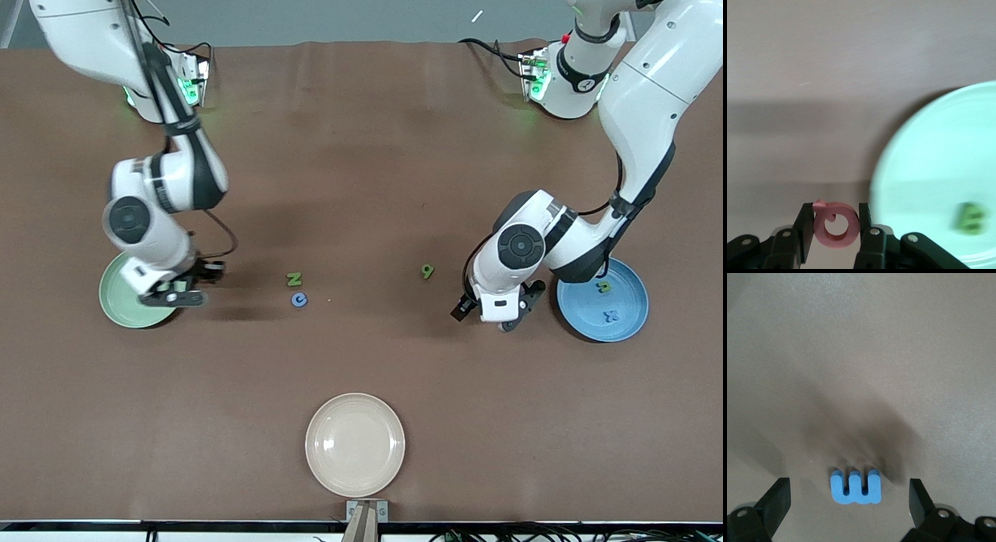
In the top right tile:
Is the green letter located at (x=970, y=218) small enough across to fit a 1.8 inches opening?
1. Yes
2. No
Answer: 1
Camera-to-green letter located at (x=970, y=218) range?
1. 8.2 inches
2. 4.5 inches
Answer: 1
